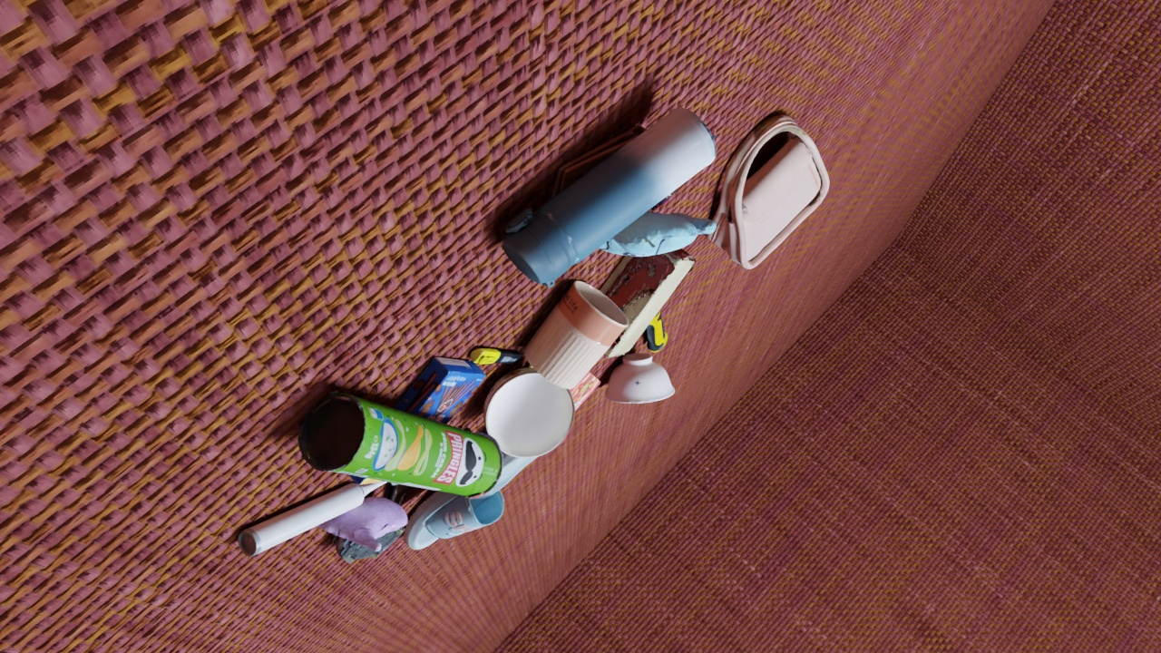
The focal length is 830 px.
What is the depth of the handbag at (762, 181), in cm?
120.0
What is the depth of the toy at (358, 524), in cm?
91.8
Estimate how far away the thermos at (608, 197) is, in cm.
77.4
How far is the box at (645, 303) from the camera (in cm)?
109.6
